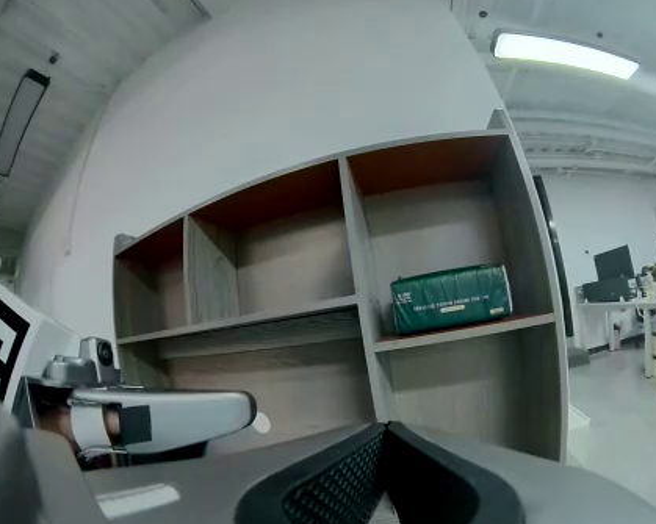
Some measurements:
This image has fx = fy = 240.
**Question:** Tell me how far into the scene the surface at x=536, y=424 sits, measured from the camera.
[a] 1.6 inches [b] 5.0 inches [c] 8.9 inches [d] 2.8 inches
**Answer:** c

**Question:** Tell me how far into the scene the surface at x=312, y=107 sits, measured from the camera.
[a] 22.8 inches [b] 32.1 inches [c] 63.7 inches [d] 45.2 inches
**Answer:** a

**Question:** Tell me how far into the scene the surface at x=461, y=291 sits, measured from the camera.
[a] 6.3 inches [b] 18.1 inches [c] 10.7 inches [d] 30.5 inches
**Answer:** c

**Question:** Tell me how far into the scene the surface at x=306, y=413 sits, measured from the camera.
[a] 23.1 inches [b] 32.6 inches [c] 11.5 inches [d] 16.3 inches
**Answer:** d

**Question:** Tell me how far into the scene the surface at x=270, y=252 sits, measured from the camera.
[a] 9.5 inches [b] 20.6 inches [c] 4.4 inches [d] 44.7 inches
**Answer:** b

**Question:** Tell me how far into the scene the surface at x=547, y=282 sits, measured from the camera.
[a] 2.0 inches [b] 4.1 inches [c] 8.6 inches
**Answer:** c

